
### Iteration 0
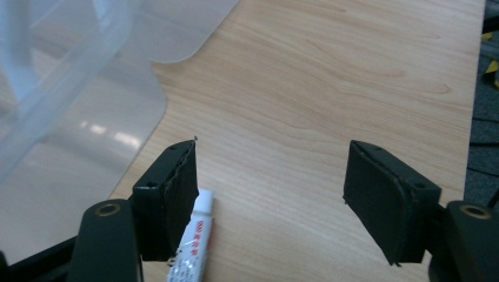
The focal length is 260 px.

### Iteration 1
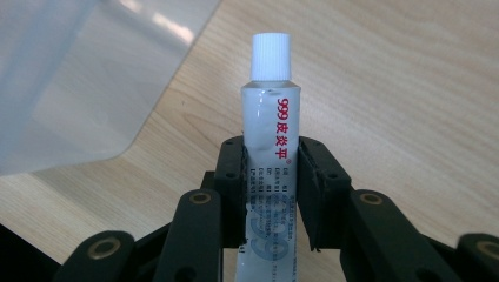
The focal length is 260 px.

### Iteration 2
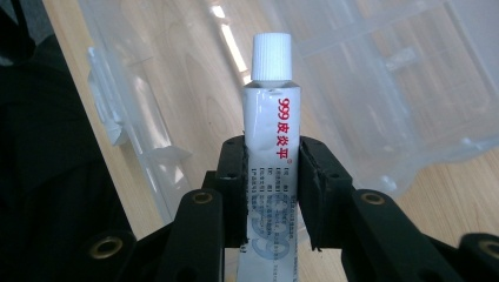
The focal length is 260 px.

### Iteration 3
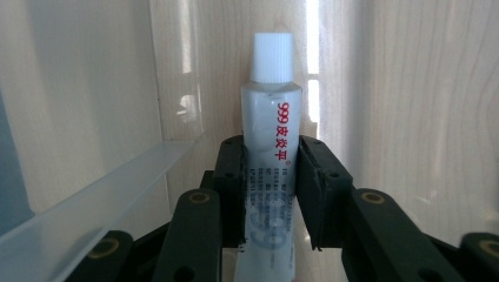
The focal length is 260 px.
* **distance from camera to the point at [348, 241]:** 0.073 m.
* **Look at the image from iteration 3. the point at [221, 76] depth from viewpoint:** 0.118 m.
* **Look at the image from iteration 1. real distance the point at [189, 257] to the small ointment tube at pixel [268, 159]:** 0.047 m.
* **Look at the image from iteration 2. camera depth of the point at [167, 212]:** 0.270 m.
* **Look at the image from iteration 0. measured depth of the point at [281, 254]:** 0.180 m.
